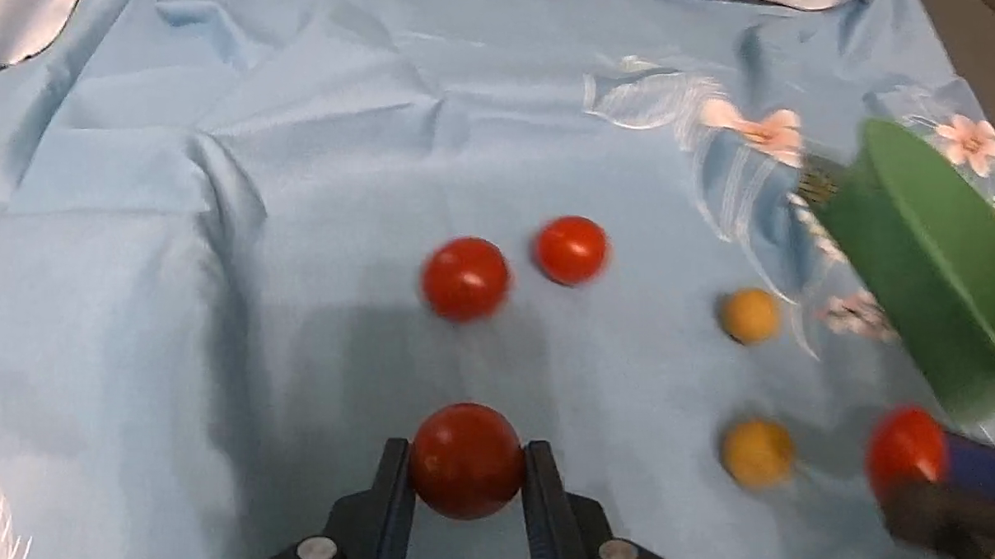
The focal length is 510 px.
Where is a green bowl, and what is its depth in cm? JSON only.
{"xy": [886, 235], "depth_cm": 18.0}
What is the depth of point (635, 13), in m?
0.40
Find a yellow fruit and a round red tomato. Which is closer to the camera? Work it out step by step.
Yellow fruit: at (759, 446), depth: about 15.8 cm
Round red tomato: at (571, 245), depth: about 19.4 cm
Compare the depths: 15.8 < 19.4
Closer to the camera: yellow fruit
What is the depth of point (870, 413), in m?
0.18
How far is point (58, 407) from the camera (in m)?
0.14
